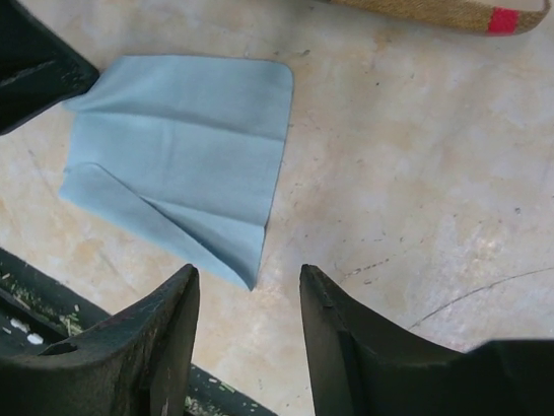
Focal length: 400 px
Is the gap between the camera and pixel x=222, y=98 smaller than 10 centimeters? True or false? False
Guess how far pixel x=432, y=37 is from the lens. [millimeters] Depth: 195 millimeters.
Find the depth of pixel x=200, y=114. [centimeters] 22.4 centimeters from the camera.
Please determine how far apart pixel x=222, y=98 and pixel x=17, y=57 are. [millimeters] Just about 99 millimeters.
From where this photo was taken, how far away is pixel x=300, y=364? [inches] The camera is 8.6 inches from pixel x=300, y=364.
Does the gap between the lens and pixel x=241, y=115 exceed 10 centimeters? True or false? True
